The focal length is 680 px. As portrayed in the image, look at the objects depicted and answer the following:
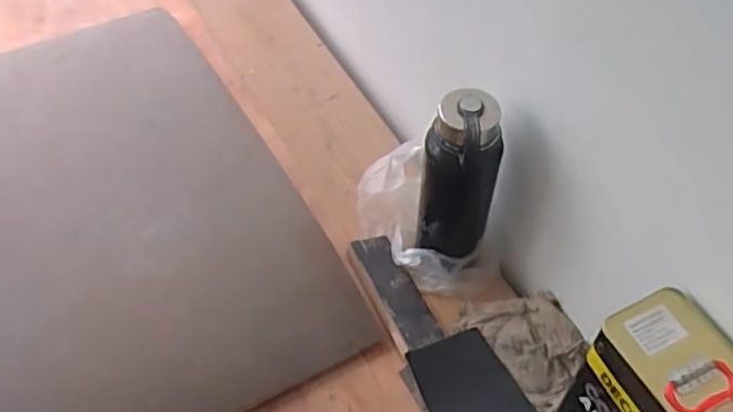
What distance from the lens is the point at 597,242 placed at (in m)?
0.829

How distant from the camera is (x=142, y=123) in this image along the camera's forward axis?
1.008 meters

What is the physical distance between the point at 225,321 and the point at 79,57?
0.548 meters

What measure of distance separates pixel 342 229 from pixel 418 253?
131mm

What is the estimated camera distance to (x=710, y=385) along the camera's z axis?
1.775ft

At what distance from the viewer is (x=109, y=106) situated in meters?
1.022

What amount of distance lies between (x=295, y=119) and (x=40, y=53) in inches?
16.42

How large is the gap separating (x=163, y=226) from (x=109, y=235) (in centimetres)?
6.6

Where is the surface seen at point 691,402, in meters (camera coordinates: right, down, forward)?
(0.262, 0.159, 0.535)

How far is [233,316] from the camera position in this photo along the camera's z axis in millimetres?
814

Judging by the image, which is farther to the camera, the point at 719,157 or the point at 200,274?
the point at 200,274

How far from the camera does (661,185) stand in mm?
787

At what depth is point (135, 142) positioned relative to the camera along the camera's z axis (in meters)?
0.985

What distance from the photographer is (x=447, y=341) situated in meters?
0.784

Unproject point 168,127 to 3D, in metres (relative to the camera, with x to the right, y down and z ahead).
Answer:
(-0.287, -0.113, 1.003)

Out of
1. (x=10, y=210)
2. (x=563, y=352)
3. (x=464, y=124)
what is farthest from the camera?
(x=10, y=210)

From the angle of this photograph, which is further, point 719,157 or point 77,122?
point 77,122

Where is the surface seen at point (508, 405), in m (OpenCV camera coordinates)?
(0.155, 0.219, 0.730)

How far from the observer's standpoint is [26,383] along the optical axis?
2.411 ft

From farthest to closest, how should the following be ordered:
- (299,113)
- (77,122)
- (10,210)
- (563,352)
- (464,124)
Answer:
(299,113), (77,122), (10,210), (563,352), (464,124)

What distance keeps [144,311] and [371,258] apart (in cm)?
28.7

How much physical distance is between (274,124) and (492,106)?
0.444m

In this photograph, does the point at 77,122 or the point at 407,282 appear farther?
the point at 77,122
